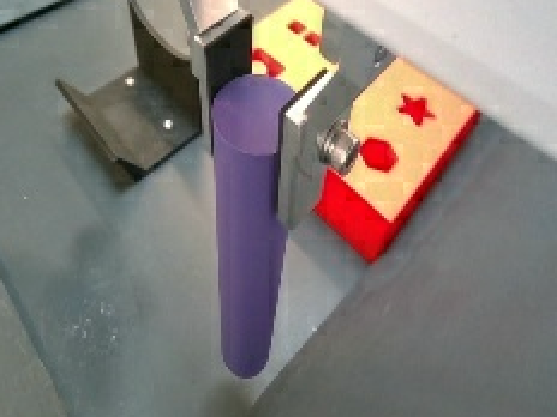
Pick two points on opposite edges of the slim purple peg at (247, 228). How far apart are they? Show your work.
Physical size ≈ 14.7 cm
Edges: (242, 377), (253, 78)
Size in the image = √((253 − 242)² + (377 − 78)²) = 299 px
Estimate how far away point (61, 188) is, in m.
0.375
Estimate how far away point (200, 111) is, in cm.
39.5
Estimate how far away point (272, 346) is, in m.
0.306
